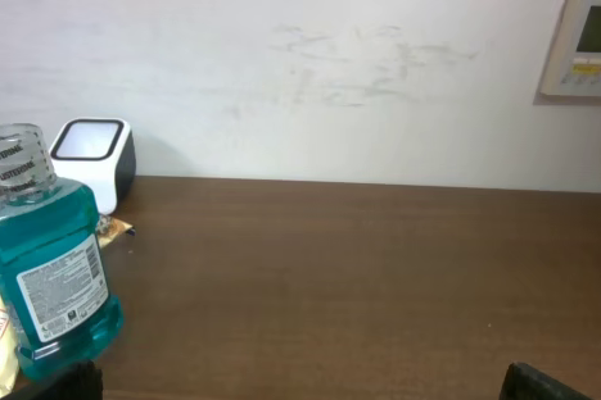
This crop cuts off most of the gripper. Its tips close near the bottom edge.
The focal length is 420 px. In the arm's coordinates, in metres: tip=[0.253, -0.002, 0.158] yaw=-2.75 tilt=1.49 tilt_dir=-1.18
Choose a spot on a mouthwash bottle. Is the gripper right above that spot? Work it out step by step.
Mouthwash bottle: pixel (30, 231)
Where the gripper would land: below the picture
Gap right in the picture: about -0.160 m
Gap up in the picture: about 0.146 m
Picture right, in the arm's axes = (cos(yaw), sin(yaw)) = (cos(-2.75), sin(-2.75)) = (-0.924, -0.382)
Picture up, in the arm's axes = (-sin(yaw), cos(yaw)) = (0.382, -0.924)
Move = gap right * picture right + gap up * picture up = -0.160 * (-0.924, -0.382) + 0.146 * (0.382, -0.924) = (0.204, -0.074) m
Goal = tip + move = (0.253, -0.002) + (0.204, -0.074) = (0.457, -0.076) m
Distance to move = sqrt(0.204^2 + (-0.074)^2) = 0.217 m
Lined up (within 0.02 m)? 0.217 >= 0.02, so no
